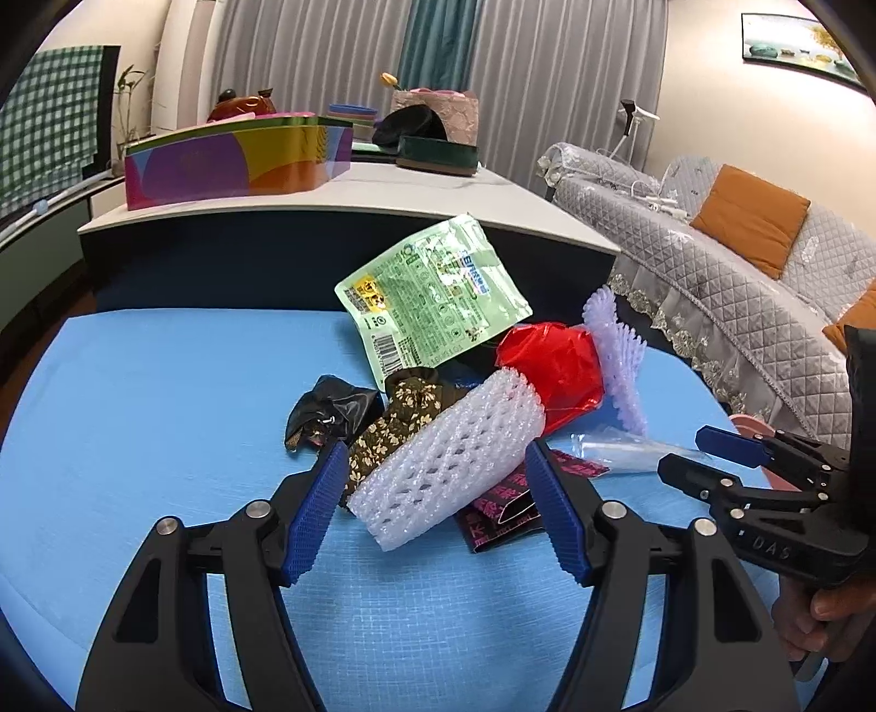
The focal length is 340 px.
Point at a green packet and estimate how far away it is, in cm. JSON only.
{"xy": [439, 292], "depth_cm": 22.8}
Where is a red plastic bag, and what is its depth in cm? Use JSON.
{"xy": [558, 359], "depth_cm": 19.1}
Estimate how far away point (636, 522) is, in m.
0.07
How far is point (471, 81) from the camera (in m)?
1.48
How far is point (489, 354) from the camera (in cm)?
23.1
